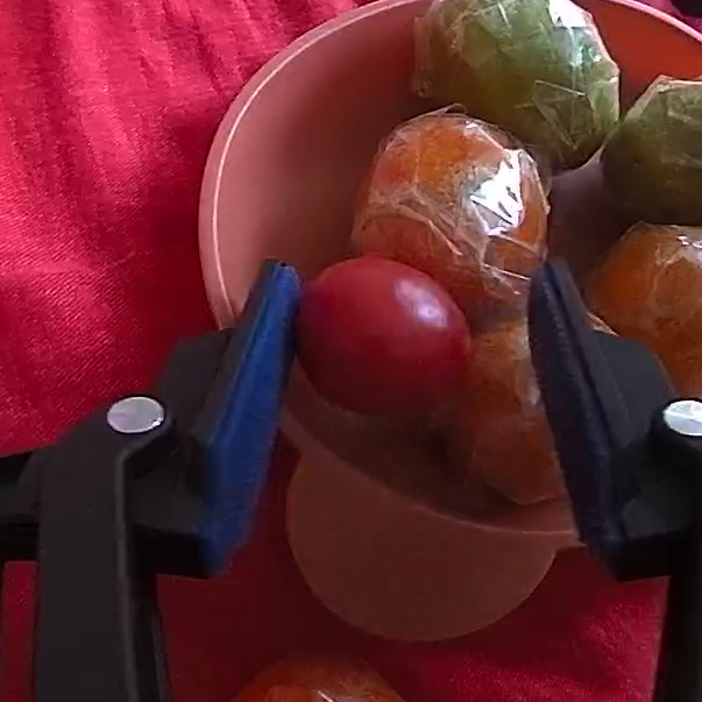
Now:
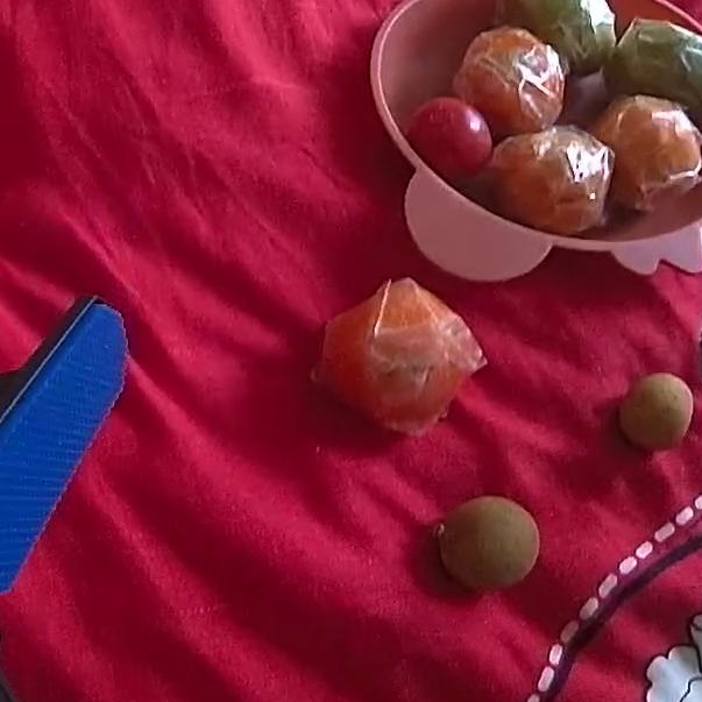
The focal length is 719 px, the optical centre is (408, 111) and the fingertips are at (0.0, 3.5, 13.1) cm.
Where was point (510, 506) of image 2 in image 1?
out of view
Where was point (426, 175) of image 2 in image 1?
[323, 464]
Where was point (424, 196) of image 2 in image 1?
[322, 505]
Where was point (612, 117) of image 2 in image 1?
[638, 270]
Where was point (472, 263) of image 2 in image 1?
[421, 617]
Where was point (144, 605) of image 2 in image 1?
out of view
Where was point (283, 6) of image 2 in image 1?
[51, 97]
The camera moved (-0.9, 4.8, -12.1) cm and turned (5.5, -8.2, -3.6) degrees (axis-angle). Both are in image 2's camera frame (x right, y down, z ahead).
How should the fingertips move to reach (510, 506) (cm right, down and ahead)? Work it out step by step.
In image 1: out of view, so can't triangulate
Depth by eye: about 16.8 cm
Right of the camera: about 2.7 cm
Down from the camera: about 10.5 cm
From the fingertips = (right, down, depth) - fingertips = (2.7, 10.5, 16.8) - (0.0, 3.5, 13.1) = (2.7, 7.0, 3.7) cm
Is that point where the fingertips would close? no
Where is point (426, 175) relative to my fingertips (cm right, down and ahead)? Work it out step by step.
In image 1: (323, 464)
Lens distortion: large, but it mostly cancels out here
Without the rotation = (323, 464) rotated by (-5.5, 8.2, 3.6) degrees = (399, 547)
Parallax in y = 547 - 175 = 372 px
Pixels from centre = 547 - 111 = 436 px
Depth = (focal length * move down - pixels from centre * move ahead) / parallax = (719 * 4.8 - 436 * (-12.1)) / 372 = (3451.2 - (-5275.6)) / 372 = 8726.8 / 372 = 23.5 cm
Right of the camera = (x - centre x) * depth / focal length = (426 - 408) * 23.5 / 719 = 0.6 cm
Down from the camera = (y - centre y) * depth / focal length = (175 - 111) * 23.5 / 719 = 2.1 cm
From the fingertips = (right, down, depth) - fingertips = (0.6, 2.1, 23.5) - (0.0, 3.5, 13.1) = (0.6, -1.4, 10.4) cm
Is that point where the fingertips would close? no
